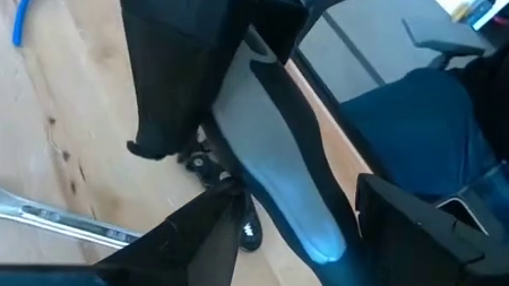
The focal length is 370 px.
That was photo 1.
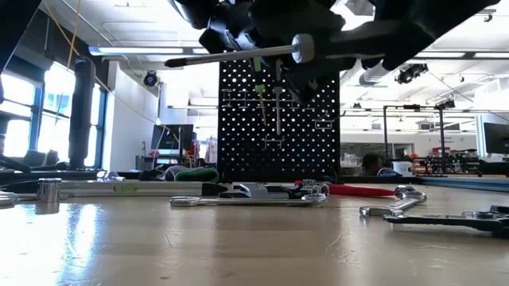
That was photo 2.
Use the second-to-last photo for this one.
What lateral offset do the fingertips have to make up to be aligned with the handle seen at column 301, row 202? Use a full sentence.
The left/right displacement of the handle seen at column 301, row 202 relative to the tool tip is 0.2 centimetres to the left.
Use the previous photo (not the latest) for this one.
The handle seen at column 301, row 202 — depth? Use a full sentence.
The distance from the camera to the handle seen at column 301, row 202 is 9.7 centimetres.
